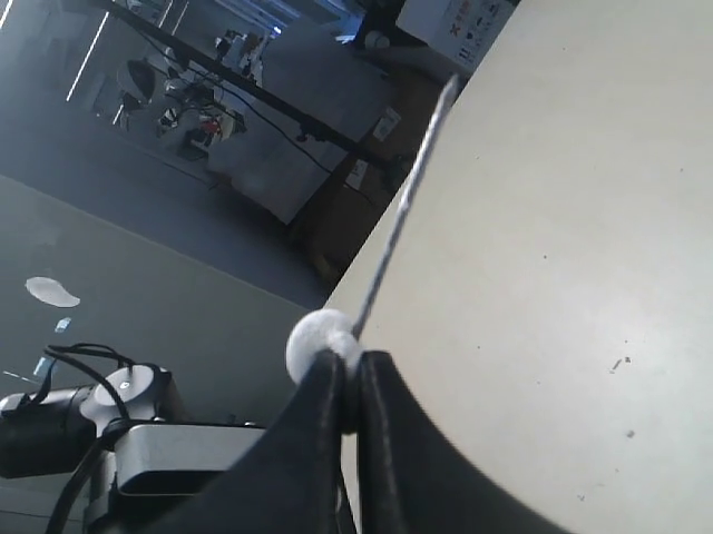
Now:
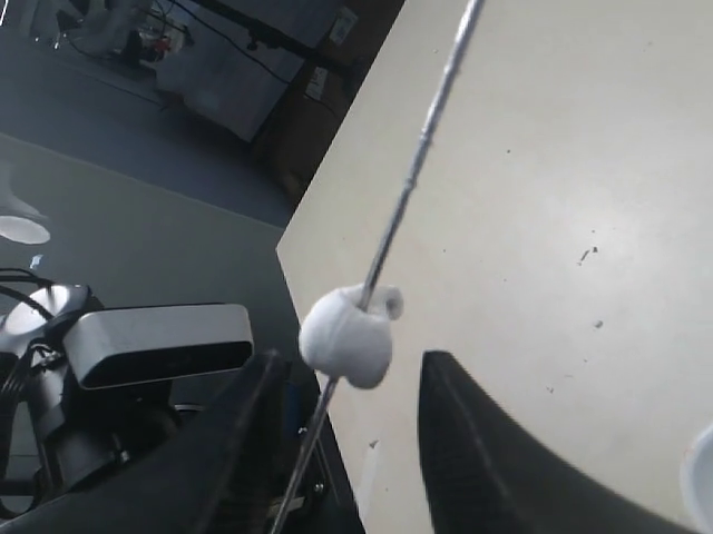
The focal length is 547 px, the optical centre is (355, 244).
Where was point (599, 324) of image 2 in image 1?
[631, 434]
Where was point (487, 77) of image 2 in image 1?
[525, 186]
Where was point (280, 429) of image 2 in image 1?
on the gripper
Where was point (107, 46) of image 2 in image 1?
[166, 127]
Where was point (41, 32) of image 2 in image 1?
[103, 109]
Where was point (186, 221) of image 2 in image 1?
[220, 296]
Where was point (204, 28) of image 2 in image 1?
[258, 118]
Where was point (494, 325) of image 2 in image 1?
[525, 426]
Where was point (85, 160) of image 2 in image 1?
[134, 231]
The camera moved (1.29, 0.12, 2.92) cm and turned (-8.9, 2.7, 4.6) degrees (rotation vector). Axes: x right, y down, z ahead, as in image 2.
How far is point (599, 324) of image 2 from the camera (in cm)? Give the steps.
In image 1: (631, 434)
Lens distortion: small
Without the rotation = (631, 434) rotated by (8.9, -2.7, -4.6) degrees = (600, 320)
Parallax in y = 320 - 324 = -4 px, too small to triangulate
Estimated depth ≈ 34.0 cm
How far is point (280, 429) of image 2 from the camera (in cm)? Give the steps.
In image 1: it moves with the camera, so can't triangulate
Estimated depth ≈ 11.0 cm
